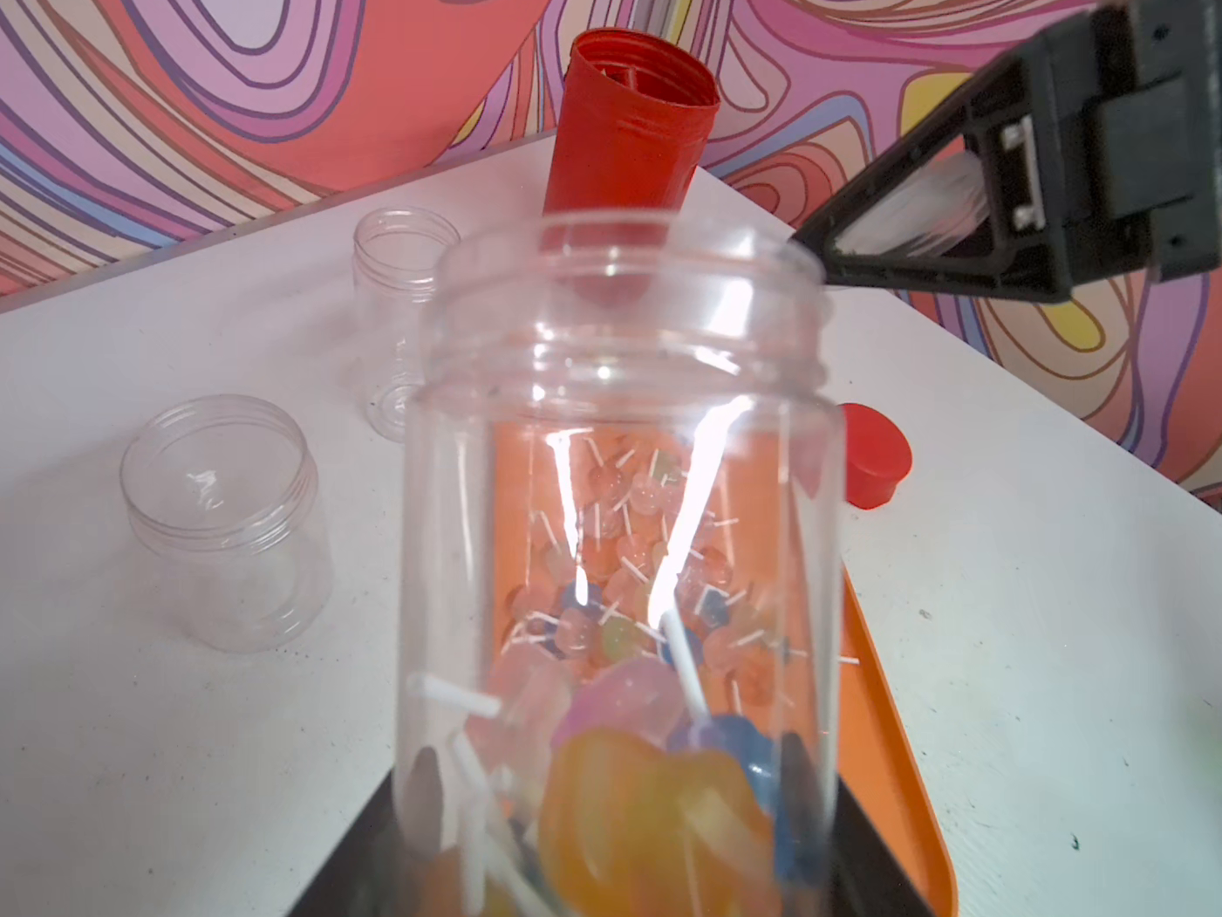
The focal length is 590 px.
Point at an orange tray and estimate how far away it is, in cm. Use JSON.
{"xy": [877, 757], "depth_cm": 30.6}
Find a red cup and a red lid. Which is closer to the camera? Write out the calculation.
Red cup: at (638, 110), depth ≈ 37.2 cm
Red lid: at (877, 448), depth ≈ 41.0 cm
Compare the depths: 37.2 < 41.0
Closer to the camera: red cup
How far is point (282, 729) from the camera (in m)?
0.258
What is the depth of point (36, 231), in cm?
37.9
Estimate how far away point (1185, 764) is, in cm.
34.8
